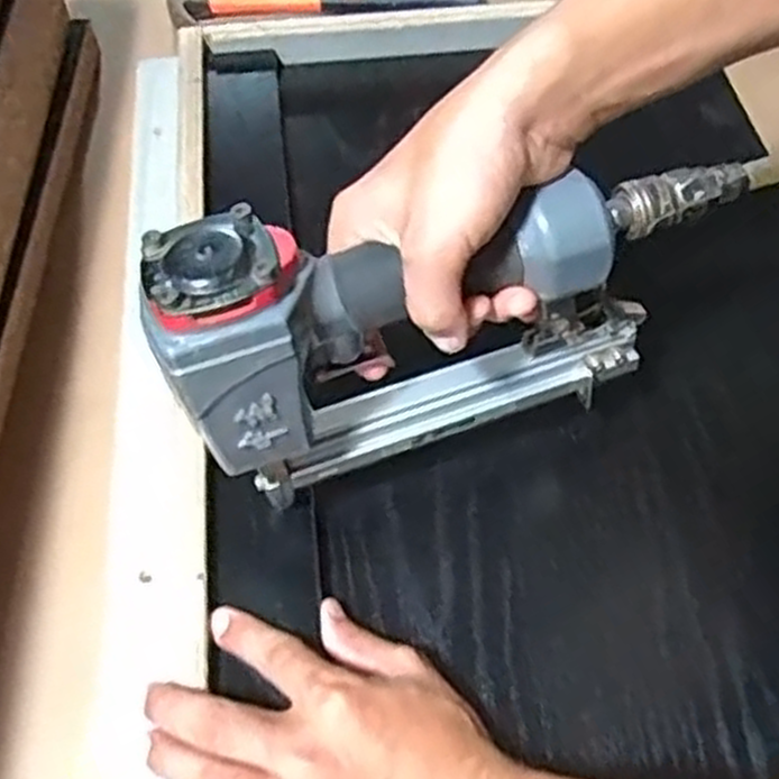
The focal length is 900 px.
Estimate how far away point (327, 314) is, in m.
0.379
